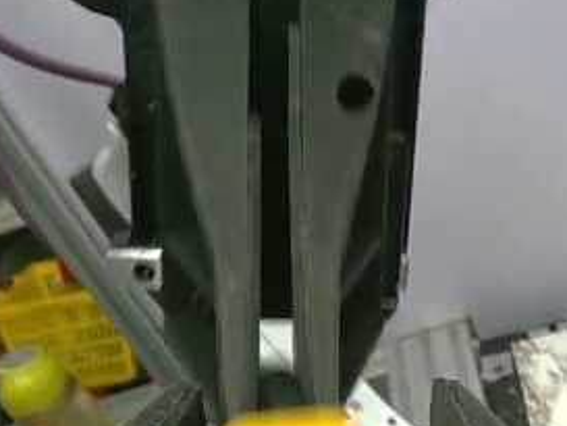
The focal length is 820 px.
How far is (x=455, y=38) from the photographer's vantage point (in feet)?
2.151

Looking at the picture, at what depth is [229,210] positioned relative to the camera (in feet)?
0.520

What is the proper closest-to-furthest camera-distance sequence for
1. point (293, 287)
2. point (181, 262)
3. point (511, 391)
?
point (293, 287), point (181, 262), point (511, 391)

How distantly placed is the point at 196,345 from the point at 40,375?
0.621 metres

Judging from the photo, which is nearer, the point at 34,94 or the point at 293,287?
the point at 293,287

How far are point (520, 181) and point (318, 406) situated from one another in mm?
629

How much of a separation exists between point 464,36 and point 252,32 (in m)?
0.511

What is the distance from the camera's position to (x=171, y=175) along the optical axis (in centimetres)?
19.2

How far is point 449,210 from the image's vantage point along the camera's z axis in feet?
2.461

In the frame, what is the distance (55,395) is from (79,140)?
0.242 meters

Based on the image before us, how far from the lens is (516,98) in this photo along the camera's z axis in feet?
2.241

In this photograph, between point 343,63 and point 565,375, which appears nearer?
point 343,63

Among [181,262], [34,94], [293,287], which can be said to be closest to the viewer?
[293,287]

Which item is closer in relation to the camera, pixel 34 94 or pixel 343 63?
pixel 343 63

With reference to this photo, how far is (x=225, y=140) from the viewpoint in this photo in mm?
166

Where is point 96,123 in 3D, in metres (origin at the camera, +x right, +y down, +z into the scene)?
(-0.152, -0.072, 0.695)

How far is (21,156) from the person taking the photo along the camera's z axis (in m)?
0.683

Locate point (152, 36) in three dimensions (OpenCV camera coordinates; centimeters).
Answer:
(-2.9, -3.9, 18.8)

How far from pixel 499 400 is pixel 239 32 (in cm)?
65.0

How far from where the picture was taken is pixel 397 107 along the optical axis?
0.685 ft

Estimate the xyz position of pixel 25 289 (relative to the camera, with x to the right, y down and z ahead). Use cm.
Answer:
(-65.3, 20.0, 212.8)

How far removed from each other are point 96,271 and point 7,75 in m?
0.186

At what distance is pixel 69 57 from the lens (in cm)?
66.2
